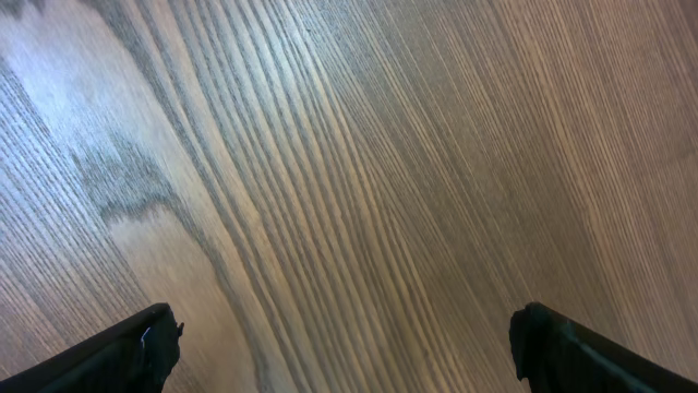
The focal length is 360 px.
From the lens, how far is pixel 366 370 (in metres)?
0.227

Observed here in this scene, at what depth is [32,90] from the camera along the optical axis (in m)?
0.187

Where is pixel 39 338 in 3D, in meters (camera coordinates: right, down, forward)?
(-0.175, 0.079, 0.197)

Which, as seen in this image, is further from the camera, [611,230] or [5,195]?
[611,230]

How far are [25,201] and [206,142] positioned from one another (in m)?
0.101

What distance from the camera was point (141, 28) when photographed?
0.192 meters

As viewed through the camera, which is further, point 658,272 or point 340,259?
point 658,272

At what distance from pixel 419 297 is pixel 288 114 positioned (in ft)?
0.461

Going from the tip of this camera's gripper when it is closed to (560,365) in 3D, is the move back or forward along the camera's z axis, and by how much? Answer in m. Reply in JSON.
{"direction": "back", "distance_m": 0.018}

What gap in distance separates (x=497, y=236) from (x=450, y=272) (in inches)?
1.56

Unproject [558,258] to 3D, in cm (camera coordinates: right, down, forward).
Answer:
(14.3, 4.2, 24.2)

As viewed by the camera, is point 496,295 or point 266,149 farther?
point 496,295

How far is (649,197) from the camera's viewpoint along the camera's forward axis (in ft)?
0.818

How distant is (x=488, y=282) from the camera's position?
0.771 ft

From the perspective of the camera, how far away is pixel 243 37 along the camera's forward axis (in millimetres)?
200

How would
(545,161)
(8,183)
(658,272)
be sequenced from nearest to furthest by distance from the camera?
1. (8,183)
2. (545,161)
3. (658,272)

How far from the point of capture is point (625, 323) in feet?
0.835

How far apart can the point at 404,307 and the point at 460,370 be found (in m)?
0.062

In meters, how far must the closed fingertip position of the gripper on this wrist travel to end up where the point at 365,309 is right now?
0.134

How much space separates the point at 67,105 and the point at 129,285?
0.343ft

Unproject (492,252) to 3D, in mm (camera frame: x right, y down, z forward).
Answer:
(94, 36, 234)

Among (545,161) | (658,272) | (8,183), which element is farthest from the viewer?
(658,272)

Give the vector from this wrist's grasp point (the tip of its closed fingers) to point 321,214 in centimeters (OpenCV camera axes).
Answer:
(-1.7, -2.3, 11.9)

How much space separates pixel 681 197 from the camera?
0.254 meters

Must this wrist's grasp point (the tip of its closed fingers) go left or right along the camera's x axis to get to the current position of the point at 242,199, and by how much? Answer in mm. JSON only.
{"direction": "left", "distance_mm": 62}

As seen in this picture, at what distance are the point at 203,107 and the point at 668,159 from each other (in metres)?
0.314

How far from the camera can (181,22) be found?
0.639ft
